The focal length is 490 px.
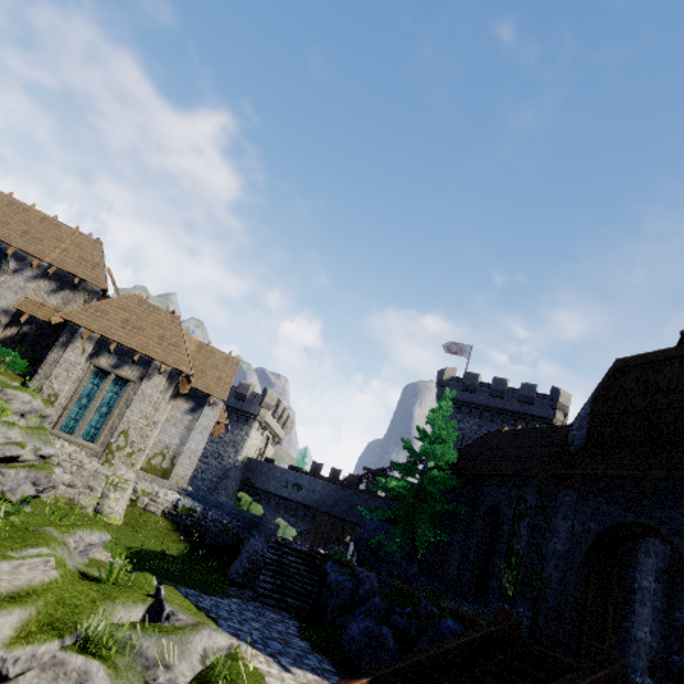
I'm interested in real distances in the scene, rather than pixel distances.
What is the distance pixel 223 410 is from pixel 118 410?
682cm

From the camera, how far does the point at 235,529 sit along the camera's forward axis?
2344cm

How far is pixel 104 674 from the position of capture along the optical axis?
7958 millimetres

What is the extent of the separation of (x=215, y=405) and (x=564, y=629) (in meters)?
21.7

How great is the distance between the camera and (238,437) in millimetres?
49698

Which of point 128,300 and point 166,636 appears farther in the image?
point 128,300

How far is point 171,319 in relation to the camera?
28.3 meters

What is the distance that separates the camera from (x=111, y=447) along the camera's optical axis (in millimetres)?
24288

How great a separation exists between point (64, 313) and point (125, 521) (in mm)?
10674

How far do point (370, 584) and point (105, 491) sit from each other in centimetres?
1450

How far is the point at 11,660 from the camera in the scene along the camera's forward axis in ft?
25.0

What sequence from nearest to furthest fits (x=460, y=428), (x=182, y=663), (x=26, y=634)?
(x=26, y=634) < (x=182, y=663) < (x=460, y=428)

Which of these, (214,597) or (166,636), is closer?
(166,636)

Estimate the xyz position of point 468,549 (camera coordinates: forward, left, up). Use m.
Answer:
(22.84, -5.96, -9.74)

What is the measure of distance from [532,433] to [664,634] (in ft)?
30.5

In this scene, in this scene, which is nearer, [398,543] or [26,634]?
[26,634]

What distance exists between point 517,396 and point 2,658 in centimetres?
4102

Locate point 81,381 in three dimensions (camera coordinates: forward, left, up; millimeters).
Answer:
(24497, 12826, -1966)

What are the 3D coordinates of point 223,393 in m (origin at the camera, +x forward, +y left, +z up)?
(29.84, 7.17, -3.16)

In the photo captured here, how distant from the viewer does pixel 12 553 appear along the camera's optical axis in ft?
29.2

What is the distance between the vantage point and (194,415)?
2919 centimetres

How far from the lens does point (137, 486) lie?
25.4 m

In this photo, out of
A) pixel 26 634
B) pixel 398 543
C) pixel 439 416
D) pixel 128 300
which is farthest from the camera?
pixel 128 300
